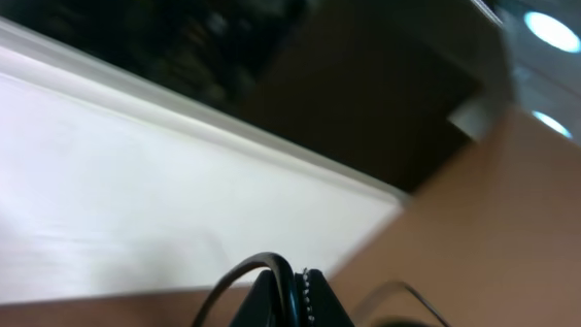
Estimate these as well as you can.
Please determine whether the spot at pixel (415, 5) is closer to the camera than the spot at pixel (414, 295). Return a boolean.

true

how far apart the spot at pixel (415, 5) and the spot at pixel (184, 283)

78.8 cm

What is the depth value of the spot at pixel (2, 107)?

30.2 cm

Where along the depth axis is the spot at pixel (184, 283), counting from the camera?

67.8 cm

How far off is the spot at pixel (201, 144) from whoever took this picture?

45.4 cm

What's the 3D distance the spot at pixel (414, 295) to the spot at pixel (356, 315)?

19.7 cm

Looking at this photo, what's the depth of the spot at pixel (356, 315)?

102.7 cm

